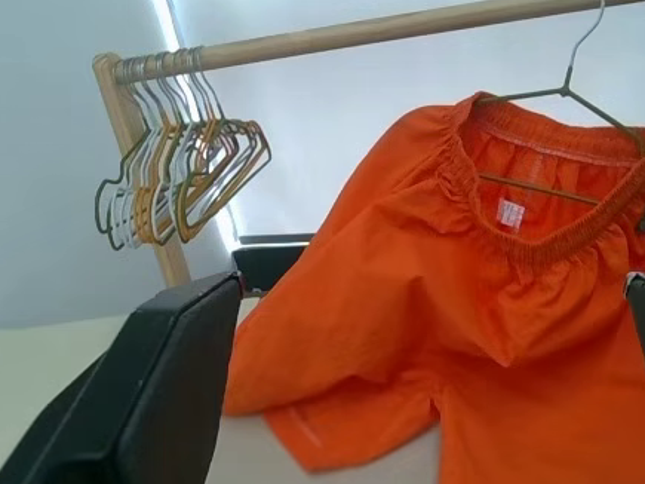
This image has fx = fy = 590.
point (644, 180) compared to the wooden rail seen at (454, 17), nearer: point (644, 180)
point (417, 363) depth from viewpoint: 505 millimeters
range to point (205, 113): 809 millimeters
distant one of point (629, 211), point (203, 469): point (629, 211)
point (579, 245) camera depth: 445 millimeters
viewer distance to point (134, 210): 698 millimeters
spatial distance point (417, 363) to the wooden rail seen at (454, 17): 395 millimeters
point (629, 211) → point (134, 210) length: 523 millimeters
